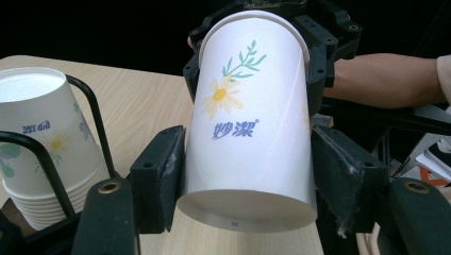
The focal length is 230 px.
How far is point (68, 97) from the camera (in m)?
0.166
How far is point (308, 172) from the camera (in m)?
0.076
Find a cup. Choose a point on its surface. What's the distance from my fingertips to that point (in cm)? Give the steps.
Where the fingertips would meet: pixel (245, 142), depth ≈ 11.4 cm
Cup: pixel (250, 116), depth ≈ 7.2 cm
Forward = object depth - fingertip depth = 7.2 - 11.4 = -4.2 cm
Right of the fingertips ≈ -0.2 cm
Down from the fingertips ≈ -1.1 cm
Distance = √(forward² + right² + down²) = √((-4.2)² + (-0.2)² + (-1.1)²) = 4.3 cm
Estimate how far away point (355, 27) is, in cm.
14.4
